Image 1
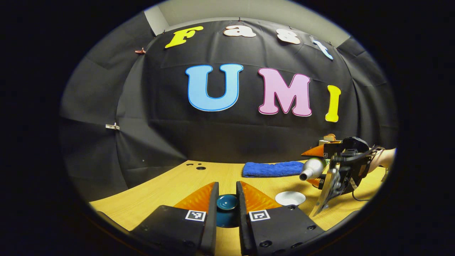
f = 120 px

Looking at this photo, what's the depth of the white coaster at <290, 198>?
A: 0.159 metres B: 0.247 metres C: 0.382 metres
B
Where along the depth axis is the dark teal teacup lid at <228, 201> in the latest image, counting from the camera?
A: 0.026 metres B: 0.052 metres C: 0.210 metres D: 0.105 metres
D
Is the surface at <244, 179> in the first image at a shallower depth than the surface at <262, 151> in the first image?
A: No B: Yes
B
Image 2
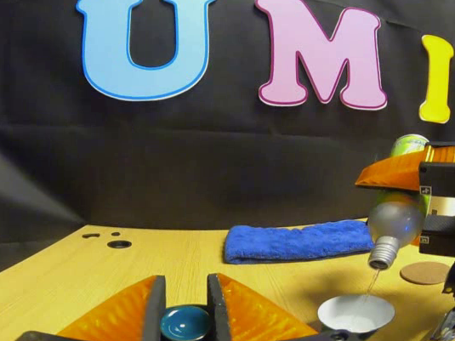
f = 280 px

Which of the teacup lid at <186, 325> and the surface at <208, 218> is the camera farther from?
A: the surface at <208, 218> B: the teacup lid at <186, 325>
A
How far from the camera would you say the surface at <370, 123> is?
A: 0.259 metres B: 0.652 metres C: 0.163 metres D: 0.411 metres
B
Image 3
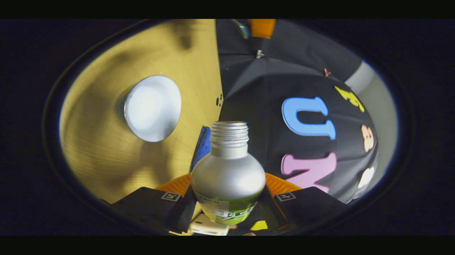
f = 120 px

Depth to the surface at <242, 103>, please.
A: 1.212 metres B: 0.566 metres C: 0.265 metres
B
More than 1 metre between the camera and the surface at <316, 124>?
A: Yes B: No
B
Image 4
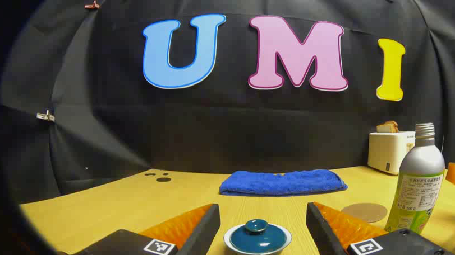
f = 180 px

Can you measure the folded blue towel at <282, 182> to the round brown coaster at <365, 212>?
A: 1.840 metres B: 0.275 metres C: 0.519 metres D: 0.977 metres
B
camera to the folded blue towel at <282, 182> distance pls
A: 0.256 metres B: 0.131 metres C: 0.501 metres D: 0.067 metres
C
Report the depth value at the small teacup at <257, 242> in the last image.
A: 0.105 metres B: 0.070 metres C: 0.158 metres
C
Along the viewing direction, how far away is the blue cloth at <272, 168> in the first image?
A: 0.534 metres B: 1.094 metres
A
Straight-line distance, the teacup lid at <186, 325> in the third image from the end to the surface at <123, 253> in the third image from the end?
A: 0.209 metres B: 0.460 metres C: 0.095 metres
B
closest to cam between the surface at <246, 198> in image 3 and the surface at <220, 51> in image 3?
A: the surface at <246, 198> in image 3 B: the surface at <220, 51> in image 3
A
